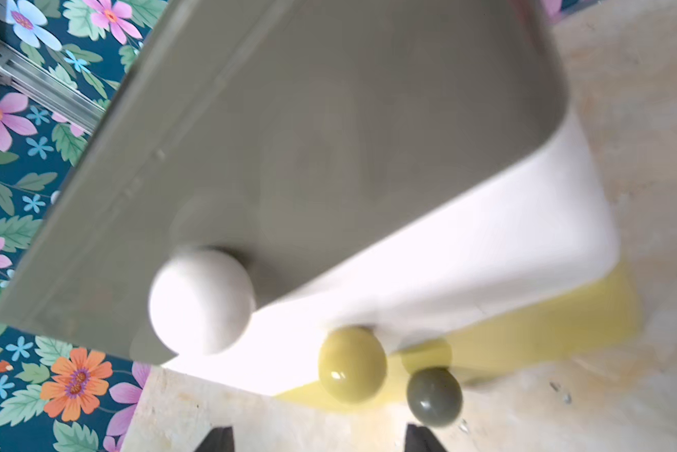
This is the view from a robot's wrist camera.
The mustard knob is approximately 1 in in width.
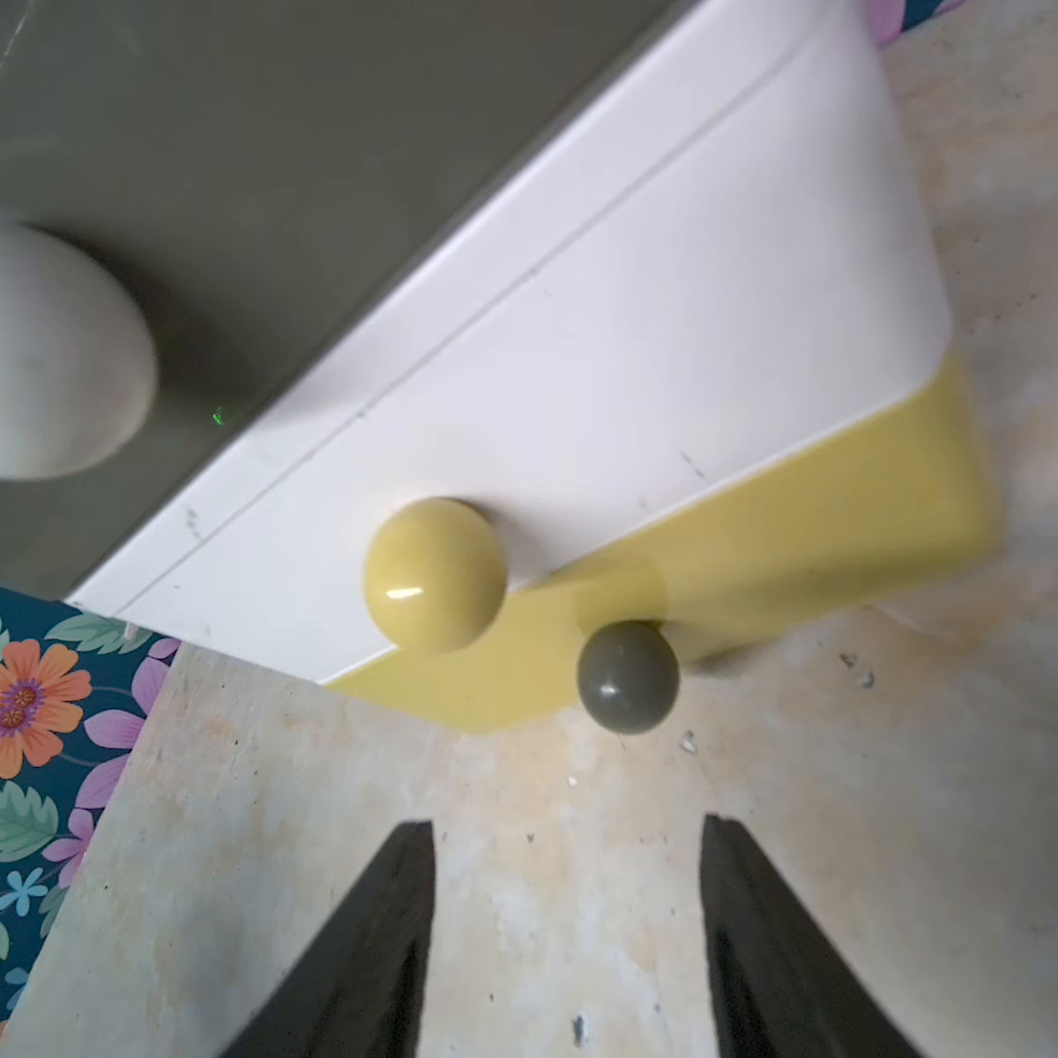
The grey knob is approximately 1 in in width.
